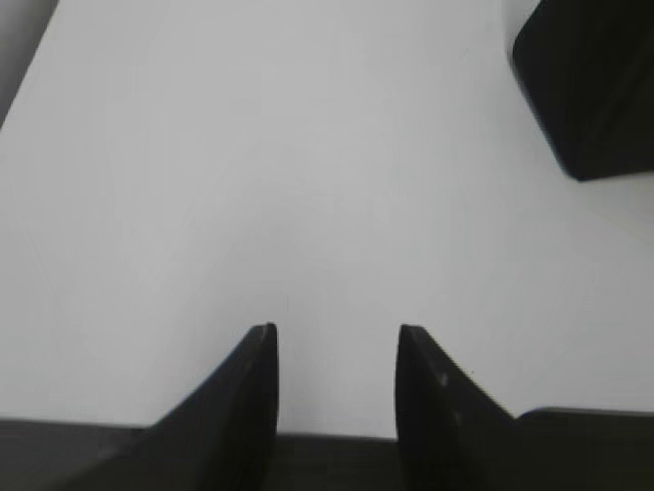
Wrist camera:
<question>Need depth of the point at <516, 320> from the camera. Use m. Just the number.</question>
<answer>0.347</answer>
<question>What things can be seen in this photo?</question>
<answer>A plain pale surface, a dark object at the upper right, and two dark gripper fingers at the bottom.</answer>
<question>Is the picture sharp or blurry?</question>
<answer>Somewhat blurry</answer>
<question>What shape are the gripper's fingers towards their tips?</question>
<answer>Tapered, narrowing to the tips</answer>
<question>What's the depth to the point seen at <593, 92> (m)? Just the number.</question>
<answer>0.377</answer>
